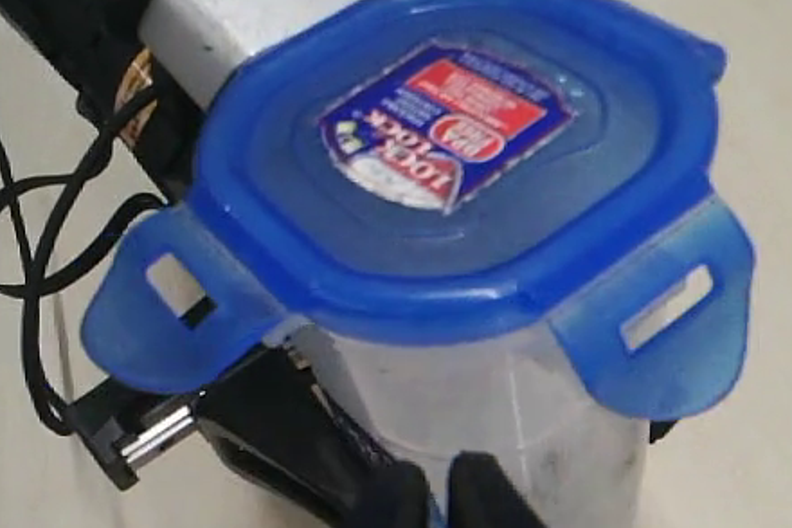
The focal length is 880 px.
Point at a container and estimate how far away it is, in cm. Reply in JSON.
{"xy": [450, 197], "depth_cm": 13.0}
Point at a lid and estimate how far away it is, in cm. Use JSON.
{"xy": [431, 166], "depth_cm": 13.4}
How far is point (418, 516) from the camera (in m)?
0.10
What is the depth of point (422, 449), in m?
0.15
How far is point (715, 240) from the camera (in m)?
0.12
